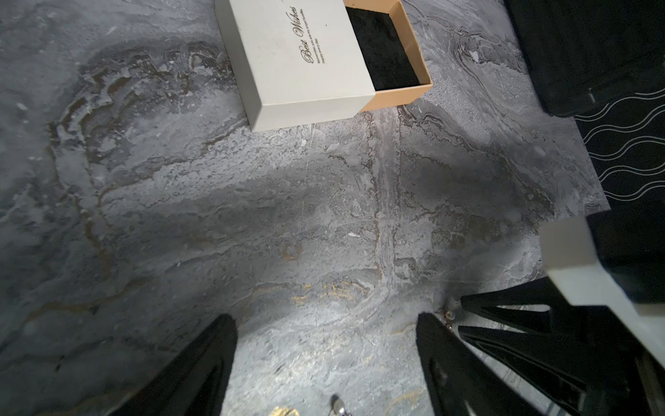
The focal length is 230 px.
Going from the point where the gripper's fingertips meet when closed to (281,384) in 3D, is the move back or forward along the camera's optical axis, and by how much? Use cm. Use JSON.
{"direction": "forward", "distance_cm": 4.8}

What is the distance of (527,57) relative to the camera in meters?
0.409

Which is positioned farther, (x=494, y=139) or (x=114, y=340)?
(x=494, y=139)

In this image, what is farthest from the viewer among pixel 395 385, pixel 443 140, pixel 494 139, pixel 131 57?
pixel 494 139

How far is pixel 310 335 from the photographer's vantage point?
0.157 meters

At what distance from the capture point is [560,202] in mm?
368

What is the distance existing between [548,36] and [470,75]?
199 millimetres

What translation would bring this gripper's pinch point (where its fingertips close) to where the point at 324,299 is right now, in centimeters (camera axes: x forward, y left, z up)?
(7.1, 0.2, -1.8)

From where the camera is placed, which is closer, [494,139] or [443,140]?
[443,140]

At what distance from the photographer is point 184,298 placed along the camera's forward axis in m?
0.130

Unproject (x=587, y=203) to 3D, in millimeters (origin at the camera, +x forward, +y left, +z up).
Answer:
(416, -467, -11)

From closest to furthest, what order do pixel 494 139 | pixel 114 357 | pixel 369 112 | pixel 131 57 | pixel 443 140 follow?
1. pixel 114 357
2. pixel 131 57
3. pixel 369 112
4. pixel 443 140
5. pixel 494 139

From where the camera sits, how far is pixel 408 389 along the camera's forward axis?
18.2cm

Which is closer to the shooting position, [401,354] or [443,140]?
[401,354]

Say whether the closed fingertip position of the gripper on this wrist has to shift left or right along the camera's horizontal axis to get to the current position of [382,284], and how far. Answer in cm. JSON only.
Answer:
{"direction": "right", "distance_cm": 4.5}

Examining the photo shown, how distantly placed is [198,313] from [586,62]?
1.879ft

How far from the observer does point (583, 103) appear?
14.28 inches

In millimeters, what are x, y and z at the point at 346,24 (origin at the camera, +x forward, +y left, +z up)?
(179, -14, 124)

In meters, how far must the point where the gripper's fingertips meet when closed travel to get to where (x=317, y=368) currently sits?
0.083

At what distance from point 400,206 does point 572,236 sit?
0.113 m

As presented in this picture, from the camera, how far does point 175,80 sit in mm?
150

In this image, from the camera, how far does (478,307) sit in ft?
0.682

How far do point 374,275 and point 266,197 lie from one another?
10.4 cm

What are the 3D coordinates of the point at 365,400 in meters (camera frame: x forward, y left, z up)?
(0.165, -0.027, -0.135)

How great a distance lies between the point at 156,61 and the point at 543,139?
1.734ft

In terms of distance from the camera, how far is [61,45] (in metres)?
0.127

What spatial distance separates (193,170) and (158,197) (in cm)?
2.4
